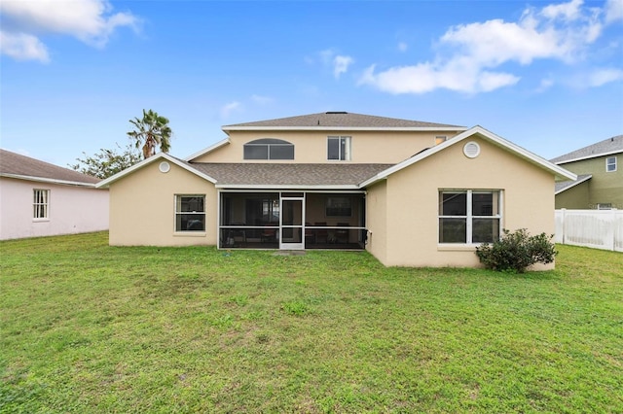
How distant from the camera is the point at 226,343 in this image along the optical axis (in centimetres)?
409

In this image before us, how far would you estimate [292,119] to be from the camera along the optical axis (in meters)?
17.0

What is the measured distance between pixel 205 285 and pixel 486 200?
8.82 metres

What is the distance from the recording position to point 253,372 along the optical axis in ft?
11.1

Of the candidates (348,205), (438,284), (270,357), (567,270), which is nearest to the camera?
(270,357)

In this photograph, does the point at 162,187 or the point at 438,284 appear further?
the point at 162,187

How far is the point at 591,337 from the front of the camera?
4.31 m

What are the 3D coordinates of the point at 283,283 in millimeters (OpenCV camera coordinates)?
(-703, 1937, 7203)

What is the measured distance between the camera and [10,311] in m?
5.20

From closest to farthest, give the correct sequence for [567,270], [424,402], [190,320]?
1. [424,402]
2. [190,320]
3. [567,270]

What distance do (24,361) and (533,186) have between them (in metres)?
12.3

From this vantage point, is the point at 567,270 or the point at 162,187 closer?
the point at 567,270

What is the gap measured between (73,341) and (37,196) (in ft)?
59.2

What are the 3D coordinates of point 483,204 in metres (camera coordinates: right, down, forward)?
(5.56, -0.08, 9.20)

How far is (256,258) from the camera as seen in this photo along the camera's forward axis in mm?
10625

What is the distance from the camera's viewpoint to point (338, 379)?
3.24m

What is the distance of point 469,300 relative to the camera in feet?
19.5

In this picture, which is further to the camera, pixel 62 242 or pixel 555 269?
pixel 62 242

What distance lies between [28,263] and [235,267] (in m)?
6.70

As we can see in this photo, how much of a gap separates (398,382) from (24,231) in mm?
21016

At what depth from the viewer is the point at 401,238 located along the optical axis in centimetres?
912

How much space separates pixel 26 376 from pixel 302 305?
384cm

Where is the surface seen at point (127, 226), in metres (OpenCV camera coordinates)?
(-8.46, 0.92, 13.03)
